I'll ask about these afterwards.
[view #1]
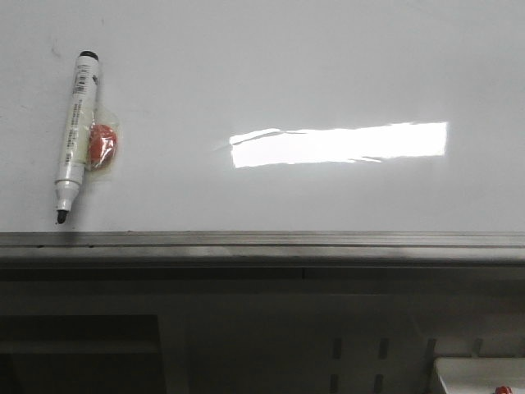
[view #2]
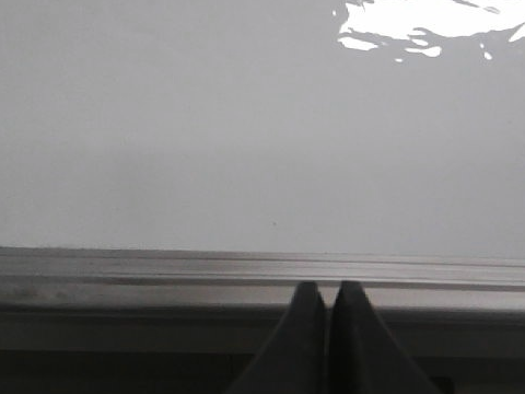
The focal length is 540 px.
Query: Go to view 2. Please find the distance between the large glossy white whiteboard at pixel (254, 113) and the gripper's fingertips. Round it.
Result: roughly 4 in
